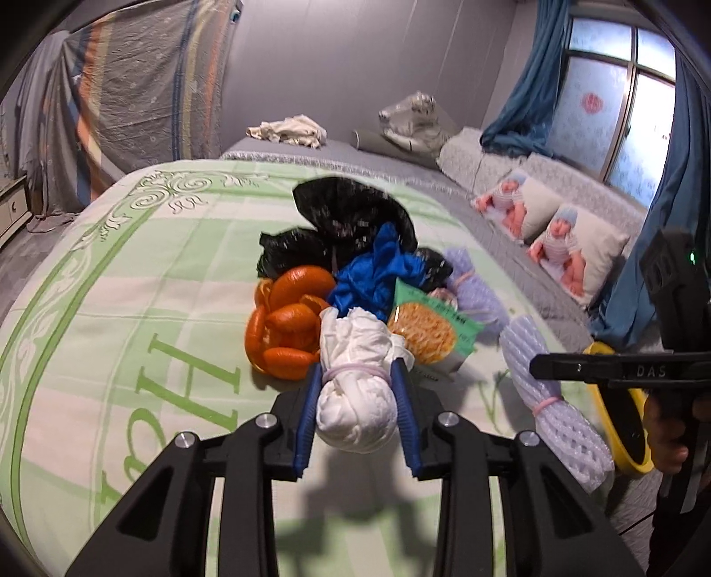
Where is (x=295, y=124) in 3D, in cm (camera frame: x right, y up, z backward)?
(-38.2, 113.1, -143.9)

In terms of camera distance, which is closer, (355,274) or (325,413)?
(325,413)

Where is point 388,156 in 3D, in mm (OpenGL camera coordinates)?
(241, 1075, -1804)

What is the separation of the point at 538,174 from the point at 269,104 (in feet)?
6.290

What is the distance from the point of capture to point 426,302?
20.0 cm

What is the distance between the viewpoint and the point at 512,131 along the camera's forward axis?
136.0 centimetres

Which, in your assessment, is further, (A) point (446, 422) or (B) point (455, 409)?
(B) point (455, 409)

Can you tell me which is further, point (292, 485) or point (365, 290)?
point (365, 290)

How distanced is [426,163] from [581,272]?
4.916 ft

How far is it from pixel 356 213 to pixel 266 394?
0.564 feet

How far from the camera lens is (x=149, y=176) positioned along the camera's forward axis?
361 millimetres

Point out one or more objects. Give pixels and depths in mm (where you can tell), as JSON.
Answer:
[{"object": "bed", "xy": [111, 275]}, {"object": "white tissue wad", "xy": [356, 400], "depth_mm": 95}]

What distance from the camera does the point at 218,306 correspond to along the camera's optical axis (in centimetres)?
20.8

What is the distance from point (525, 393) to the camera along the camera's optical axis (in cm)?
16.5

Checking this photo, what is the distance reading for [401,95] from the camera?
1725mm

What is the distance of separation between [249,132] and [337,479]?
6.104ft

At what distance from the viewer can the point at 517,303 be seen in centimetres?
32.3

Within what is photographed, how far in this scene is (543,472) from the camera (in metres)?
0.053
